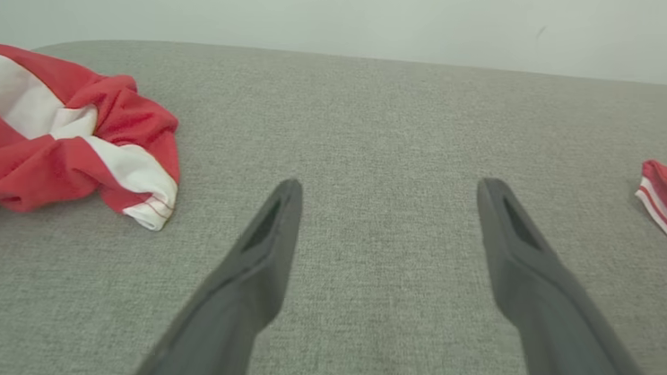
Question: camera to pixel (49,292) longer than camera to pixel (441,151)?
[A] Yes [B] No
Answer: B

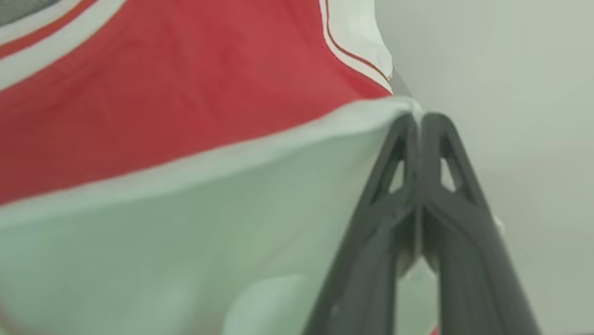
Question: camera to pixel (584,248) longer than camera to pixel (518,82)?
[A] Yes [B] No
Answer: A

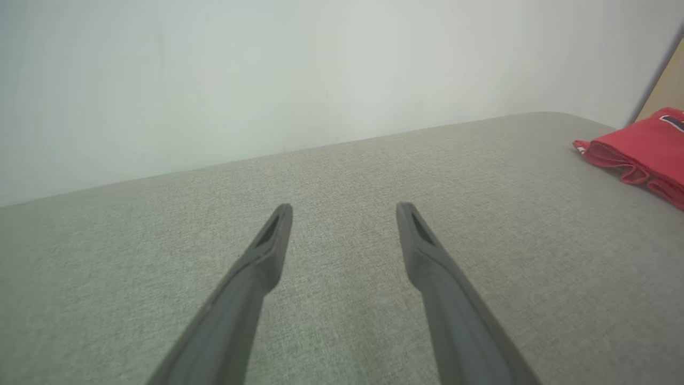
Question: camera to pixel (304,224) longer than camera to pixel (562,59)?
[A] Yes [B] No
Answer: B

